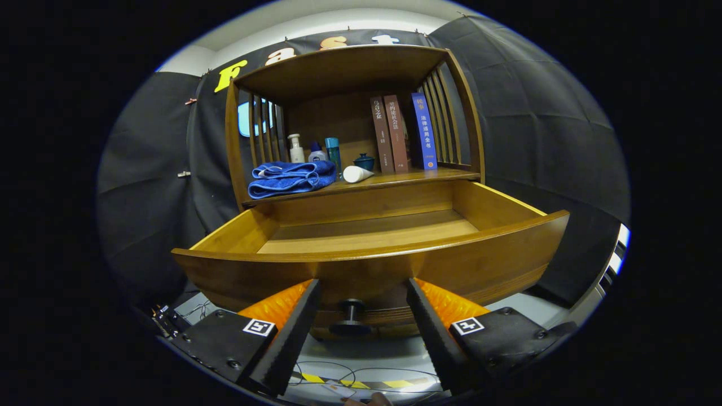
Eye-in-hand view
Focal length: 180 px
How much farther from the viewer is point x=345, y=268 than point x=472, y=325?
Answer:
2.8 inches
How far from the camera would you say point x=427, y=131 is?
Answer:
17.6 inches
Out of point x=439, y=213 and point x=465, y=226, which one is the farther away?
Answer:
point x=439, y=213
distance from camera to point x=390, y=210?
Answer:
18.0 inches
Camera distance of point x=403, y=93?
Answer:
22.1 inches
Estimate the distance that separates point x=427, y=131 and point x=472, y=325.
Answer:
20.2 inches
